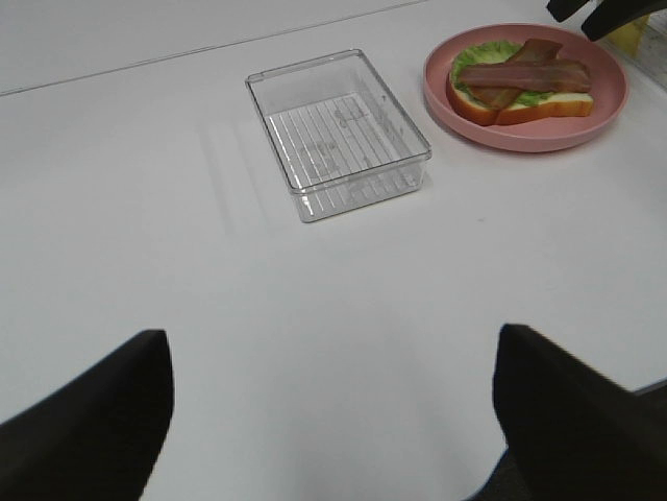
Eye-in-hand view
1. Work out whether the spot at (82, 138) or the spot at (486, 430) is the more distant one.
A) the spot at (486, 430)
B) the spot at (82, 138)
B) the spot at (82, 138)
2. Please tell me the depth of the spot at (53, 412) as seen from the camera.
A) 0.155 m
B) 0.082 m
B) 0.082 m
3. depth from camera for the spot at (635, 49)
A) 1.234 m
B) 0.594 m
B) 0.594 m
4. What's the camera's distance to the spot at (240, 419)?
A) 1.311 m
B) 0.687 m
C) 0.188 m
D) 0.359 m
D) 0.359 m
